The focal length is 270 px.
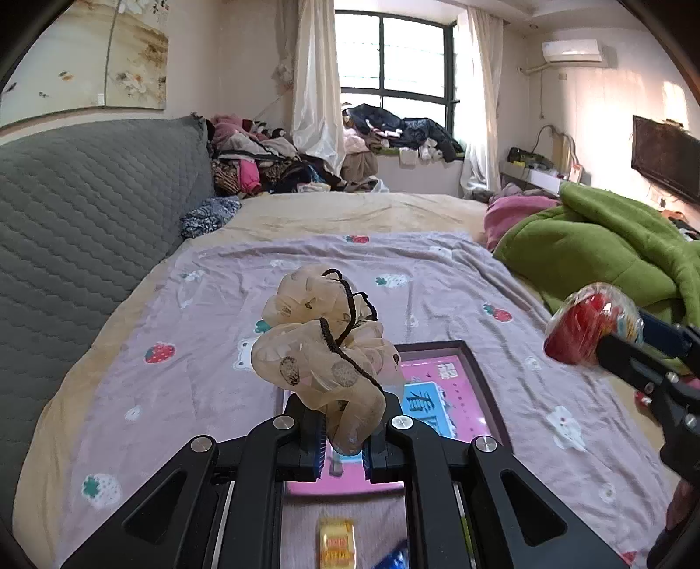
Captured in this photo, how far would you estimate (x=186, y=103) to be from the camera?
1252 mm

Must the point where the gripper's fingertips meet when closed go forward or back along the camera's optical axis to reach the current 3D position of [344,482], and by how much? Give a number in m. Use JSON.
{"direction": "forward", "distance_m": 0.146}

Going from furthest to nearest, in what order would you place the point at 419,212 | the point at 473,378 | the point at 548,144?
the point at 548,144 > the point at 419,212 > the point at 473,378

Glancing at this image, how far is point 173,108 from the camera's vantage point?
111.1cm

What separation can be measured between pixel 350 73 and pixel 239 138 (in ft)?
6.714

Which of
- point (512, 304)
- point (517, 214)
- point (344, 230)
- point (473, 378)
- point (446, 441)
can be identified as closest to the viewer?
point (446, 441)

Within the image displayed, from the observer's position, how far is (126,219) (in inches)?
25.44

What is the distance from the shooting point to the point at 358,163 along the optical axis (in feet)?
7.654

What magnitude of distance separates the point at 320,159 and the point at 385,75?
1.780m

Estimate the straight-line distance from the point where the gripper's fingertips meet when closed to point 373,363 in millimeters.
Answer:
42

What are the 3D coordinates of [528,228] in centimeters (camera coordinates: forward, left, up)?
(61.2, -51.1, 20.0)

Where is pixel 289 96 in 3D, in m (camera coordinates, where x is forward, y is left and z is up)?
(1.894, 0.512, 1.845)

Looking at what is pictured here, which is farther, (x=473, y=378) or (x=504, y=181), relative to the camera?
(x=504, y=181)

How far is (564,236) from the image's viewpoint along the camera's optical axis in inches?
20.24

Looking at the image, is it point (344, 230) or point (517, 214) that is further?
point (344, 230)

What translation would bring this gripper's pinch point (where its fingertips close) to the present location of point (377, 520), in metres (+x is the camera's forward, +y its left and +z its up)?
(0.105, -0.037, -0.220)

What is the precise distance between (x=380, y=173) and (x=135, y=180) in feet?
7.480

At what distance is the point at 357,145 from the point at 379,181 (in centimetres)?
45.1

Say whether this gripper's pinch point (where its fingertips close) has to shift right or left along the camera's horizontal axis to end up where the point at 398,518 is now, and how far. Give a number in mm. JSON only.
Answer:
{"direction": "right", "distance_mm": 61}

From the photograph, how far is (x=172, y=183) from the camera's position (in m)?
0.924

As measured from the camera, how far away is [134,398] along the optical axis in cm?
33.6

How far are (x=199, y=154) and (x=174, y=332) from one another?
1.198m

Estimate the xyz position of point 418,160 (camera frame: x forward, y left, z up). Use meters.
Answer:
(2.440, -0.743, 1.427)

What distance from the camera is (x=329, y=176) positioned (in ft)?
6.573

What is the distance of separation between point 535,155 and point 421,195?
2166 mm

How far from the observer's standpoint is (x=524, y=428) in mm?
314

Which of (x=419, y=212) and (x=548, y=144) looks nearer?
(x=419, y=212)
